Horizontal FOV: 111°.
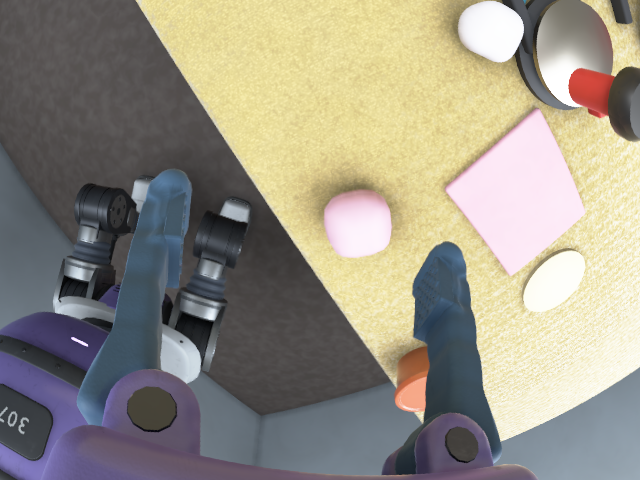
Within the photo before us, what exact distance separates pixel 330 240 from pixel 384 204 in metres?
0.052

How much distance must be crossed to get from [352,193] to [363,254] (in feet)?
0.166

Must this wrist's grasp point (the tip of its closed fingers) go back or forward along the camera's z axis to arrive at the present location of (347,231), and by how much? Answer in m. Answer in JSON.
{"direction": "forward", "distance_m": 0.117}

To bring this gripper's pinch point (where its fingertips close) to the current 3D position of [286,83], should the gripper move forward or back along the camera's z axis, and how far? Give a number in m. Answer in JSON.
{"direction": "forward", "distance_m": 0.096}

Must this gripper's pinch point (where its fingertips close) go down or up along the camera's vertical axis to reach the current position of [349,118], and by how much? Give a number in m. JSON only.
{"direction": "up", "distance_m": 0.093}

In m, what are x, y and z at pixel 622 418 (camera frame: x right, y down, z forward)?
(1.311, 0.774, 0.845)

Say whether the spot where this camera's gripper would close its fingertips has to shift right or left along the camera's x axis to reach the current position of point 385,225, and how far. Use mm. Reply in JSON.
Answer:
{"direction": "right", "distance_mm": 55}

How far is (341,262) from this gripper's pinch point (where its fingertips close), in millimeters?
191

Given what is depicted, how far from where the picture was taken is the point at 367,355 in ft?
5.123

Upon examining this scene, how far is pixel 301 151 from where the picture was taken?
0.861 feet

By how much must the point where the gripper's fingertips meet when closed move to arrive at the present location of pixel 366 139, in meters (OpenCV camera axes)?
(0.041, -0.079, 0.121)

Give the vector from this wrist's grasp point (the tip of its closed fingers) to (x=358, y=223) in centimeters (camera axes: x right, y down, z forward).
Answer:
(3.3, -1.0, 11.4)

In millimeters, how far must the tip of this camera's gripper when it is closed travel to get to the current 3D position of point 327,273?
199

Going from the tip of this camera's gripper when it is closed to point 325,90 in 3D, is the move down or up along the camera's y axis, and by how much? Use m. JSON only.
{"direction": "up", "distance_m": 0.112}

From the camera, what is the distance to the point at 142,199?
101.5cm

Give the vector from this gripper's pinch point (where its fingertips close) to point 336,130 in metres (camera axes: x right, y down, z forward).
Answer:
(0.017, -0.085, 0.117)

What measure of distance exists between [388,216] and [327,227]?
49 millimetres

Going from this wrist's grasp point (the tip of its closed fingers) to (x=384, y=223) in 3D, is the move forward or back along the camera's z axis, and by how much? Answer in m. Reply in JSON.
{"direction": "forward", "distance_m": 0.118}

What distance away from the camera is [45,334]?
36.4cm

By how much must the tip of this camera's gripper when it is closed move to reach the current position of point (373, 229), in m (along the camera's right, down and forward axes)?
(0.045, -0.005, 0.116)
